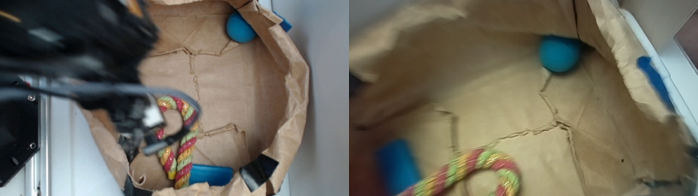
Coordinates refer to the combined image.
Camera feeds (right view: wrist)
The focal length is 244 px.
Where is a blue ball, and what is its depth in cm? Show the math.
Pixel: (559, 54)
Edge pixels: (539, 51), (579, 58)
Apparent size = √((579 - 539)² + (58 - 51)²) = 41 px
Real size ≈ 4.0 cm
Distance = focal length × real size / apparent size = 244 × 4.0 / 41 = 23.8 cm
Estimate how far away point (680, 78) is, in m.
0.257
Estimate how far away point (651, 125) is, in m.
0.139
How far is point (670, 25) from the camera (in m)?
0.229
